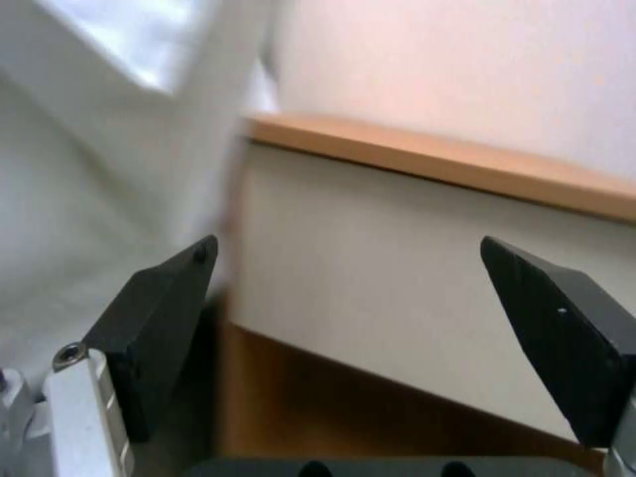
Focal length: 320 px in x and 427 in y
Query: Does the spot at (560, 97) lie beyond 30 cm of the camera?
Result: Yes
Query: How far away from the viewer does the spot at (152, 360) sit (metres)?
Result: 0.082 m
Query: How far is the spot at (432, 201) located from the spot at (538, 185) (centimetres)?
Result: 7.0 cm
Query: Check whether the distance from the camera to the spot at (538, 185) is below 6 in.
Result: No
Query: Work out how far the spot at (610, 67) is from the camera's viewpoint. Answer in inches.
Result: 18.2 in
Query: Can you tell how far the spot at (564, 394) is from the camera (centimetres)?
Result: 8.6 cm
